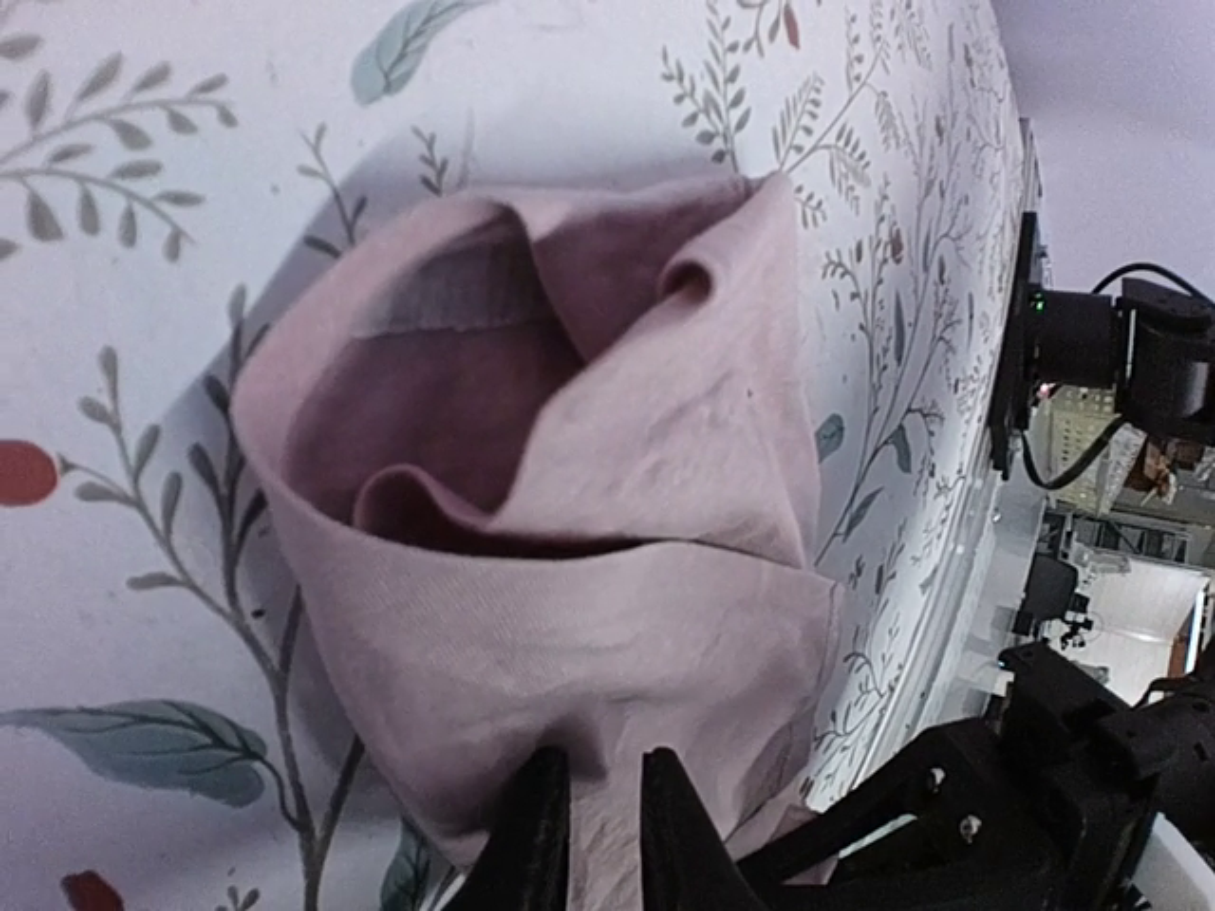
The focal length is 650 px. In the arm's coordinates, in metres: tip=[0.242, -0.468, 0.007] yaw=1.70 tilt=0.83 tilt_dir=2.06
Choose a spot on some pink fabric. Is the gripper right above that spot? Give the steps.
Pink fabric: at (524, 431)
Spot straight below the gripper: (592, 767)
Error right in the image ~ -0.013 m
Error up in the image ~ 0.056 m
Image right, in the arm's axes = (cos(yaw), sin(yaw)) = (cos(1.70), sin(1.70)) = (-0.129, 0.992)
Image up, in the arm's axes = (-sin(yaw), cos(yaw)) = (-0.992, -0.129)
Move = error right * image right + error up * image up = -0.013 * (-0.129, 0.992) + 0.056 * (-0.992, -0.129) = (-0.054, -0.020) m
Goal = tip + move = (0.242, -0.468) + (-0.054, -0.020) = (0.188, -0.488) m
Distance to move = sqrt((-0.054)**2 + (-0.020)**2) = 0.058 m
Lined up (within 0.02 m)? 0.058 >= 0.02, so no
